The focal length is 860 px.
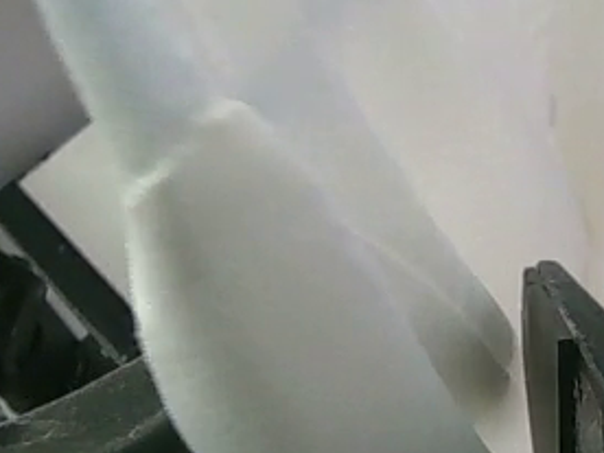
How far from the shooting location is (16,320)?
655 millimetres

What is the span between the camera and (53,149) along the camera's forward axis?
99.4cm

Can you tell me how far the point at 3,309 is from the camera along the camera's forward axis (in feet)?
2.137

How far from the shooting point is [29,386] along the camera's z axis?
0.672 metres

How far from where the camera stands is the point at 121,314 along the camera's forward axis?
0.775 m

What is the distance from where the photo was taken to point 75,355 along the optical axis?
2.350 feet
